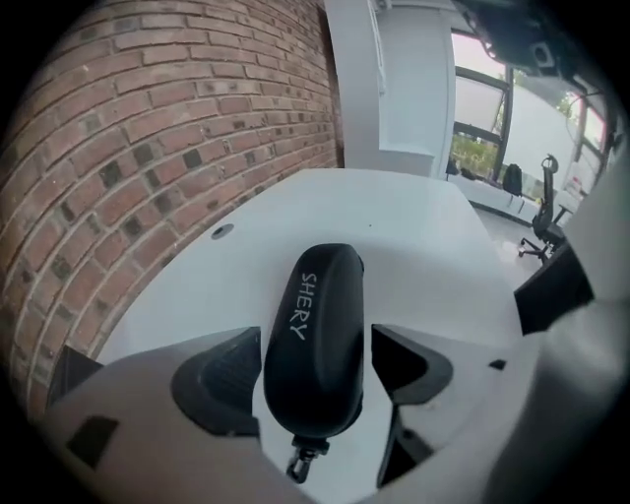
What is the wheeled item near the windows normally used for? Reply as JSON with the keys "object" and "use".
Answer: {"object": "office chair", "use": "sitting on, usually at a desk"}
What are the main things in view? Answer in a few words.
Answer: Black case, gripper jaws, white table, brick wall, windows, office chair.
What's the distance from my viewpoint to the spot at pixel [310, 199]? (in inches)
Answer: 14.2 inches
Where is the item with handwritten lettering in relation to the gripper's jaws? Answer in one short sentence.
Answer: It is between the two jaws of the gripper.
